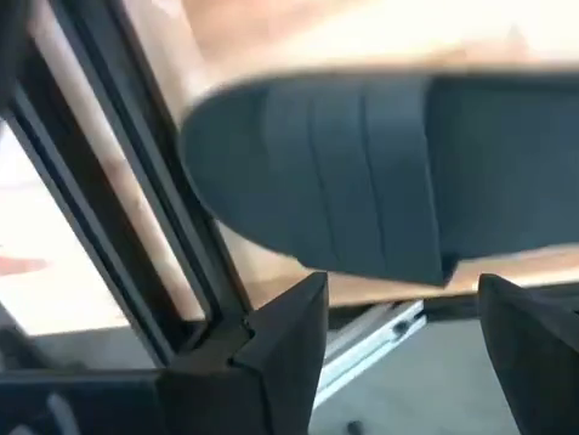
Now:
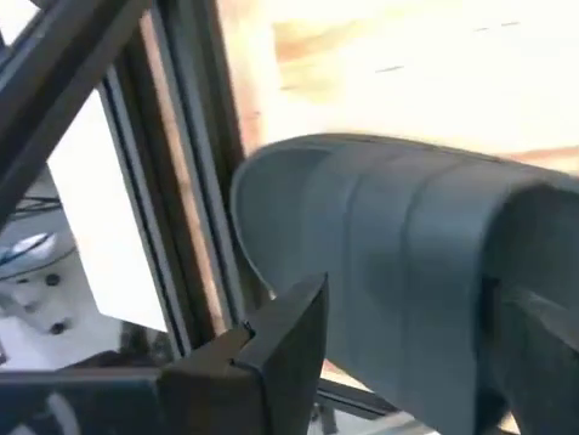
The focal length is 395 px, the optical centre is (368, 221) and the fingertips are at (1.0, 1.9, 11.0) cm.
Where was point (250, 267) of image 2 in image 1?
[213, 225]
